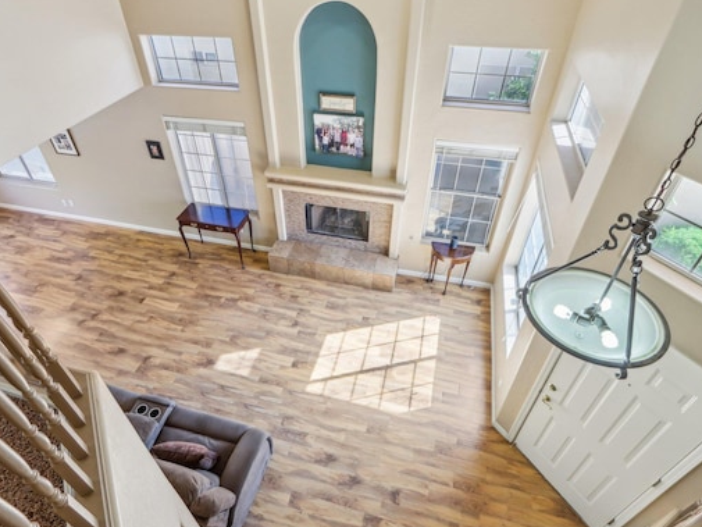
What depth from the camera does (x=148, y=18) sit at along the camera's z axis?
4.70 meters

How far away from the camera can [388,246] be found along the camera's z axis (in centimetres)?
597

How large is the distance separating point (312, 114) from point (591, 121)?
3.05 metres

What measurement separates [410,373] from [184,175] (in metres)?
4.29

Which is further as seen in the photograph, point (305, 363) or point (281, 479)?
point (305, 363)

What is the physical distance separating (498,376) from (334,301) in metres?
2.26

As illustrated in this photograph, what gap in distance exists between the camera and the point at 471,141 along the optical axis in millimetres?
4874

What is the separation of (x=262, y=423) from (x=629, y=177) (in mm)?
3868

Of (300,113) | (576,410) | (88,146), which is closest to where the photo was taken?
(576,410)

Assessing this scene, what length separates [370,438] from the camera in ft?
14.1

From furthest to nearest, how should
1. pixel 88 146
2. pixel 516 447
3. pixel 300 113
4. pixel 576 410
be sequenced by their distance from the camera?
pixel 88 146
pixel 300 113
pixel 516 447
pixel 576 410

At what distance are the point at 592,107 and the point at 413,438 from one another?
3500 millimetres

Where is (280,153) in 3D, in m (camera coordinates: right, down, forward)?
(-0.97, -1.49, 5.50)

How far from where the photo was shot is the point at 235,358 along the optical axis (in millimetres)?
4959

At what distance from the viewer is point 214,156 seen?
19.1 feet

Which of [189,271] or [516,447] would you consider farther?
[189,271]

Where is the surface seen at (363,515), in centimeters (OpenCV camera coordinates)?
(10, 225, 375)

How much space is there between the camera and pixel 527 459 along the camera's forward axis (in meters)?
4.19

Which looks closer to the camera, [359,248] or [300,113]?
[300,113]

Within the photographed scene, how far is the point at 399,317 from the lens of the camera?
5560 millimetres

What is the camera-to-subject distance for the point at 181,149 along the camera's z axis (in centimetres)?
583

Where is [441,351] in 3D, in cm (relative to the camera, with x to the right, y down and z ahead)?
(110, 108, 519)

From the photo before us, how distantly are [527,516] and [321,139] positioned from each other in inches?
182
